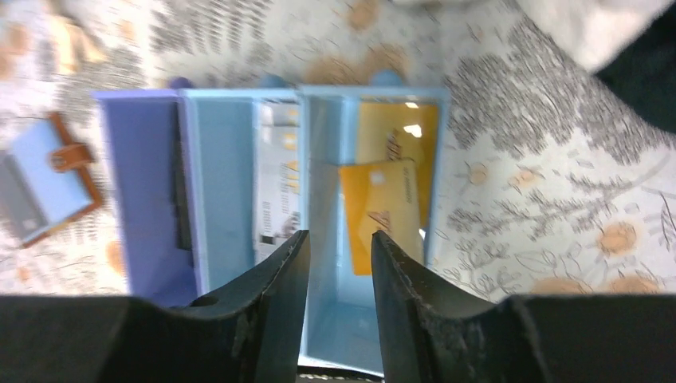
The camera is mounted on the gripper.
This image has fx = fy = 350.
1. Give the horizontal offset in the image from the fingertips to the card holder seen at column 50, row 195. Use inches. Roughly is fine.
12 inches to the left
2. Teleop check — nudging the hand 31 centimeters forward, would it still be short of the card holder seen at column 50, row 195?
no
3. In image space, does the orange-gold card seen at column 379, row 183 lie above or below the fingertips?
above
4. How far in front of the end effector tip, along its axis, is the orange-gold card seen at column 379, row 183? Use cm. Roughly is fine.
9 centimeters
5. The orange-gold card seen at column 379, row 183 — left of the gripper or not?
no
